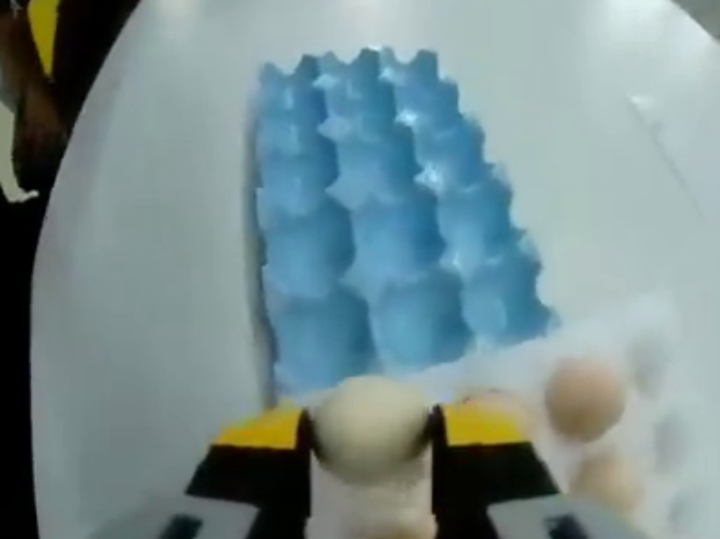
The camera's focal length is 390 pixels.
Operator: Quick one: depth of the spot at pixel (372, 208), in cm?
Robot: 20.4 cm.
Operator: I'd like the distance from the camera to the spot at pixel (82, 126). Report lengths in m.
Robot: 0.275 m.
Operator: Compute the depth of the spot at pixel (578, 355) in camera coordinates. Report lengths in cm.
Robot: 16.9 cm.
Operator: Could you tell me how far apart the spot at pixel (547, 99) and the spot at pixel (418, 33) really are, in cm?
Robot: 14.7 cm.
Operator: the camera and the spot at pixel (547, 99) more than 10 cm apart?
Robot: Yes.
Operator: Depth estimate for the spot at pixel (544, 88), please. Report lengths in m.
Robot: 0.305 m.
